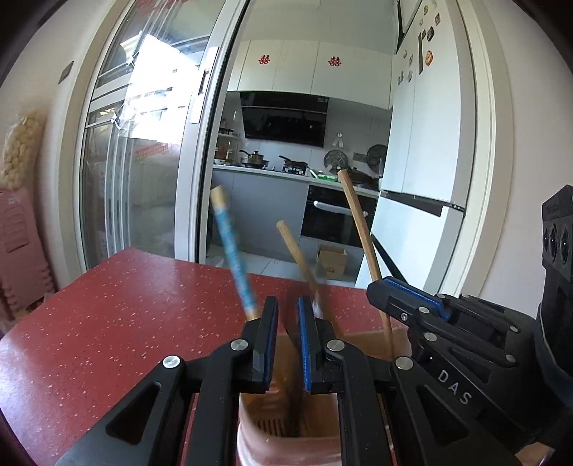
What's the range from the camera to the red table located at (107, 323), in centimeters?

About 23.7 centimeters.

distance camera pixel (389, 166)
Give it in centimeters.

About 110.4 centimeters.

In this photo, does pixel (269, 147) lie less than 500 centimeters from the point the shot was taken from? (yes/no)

Yes.

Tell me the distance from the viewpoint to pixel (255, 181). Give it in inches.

About 73.0 inches.

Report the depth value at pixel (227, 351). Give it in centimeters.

About 7.3 centimeters.

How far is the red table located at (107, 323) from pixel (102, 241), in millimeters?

About 681 millimeters.

